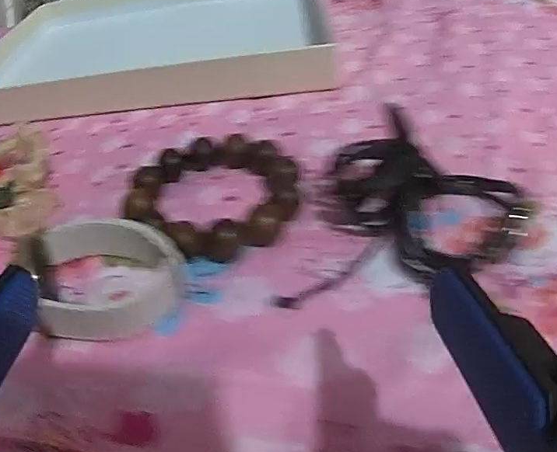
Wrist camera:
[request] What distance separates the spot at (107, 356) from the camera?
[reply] 184 millimeters
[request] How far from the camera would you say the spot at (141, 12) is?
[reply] 495 millimeters
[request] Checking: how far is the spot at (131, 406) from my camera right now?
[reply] 166 millimeters
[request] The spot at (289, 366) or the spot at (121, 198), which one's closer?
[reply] The spot at (289, 366)
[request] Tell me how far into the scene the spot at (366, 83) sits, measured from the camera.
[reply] 321 millimeters
